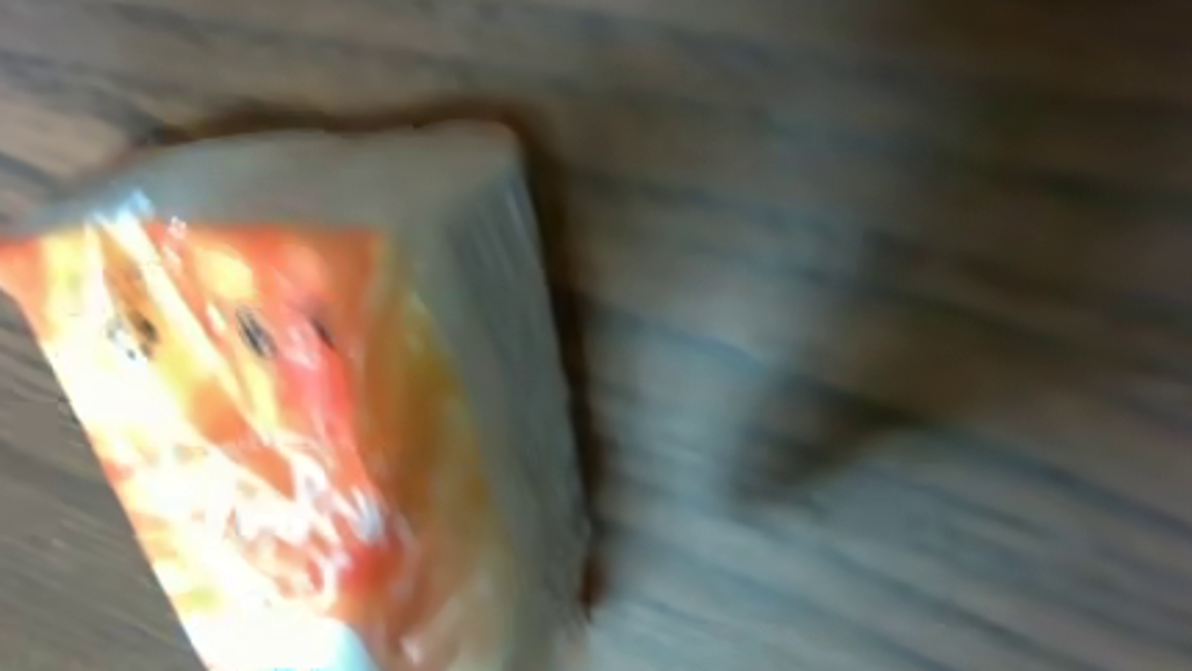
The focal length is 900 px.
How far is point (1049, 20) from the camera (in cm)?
6.5
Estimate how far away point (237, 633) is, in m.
0.10
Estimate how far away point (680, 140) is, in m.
0.08
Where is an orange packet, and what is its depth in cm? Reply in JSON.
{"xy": [275, 292], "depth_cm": 7.7}
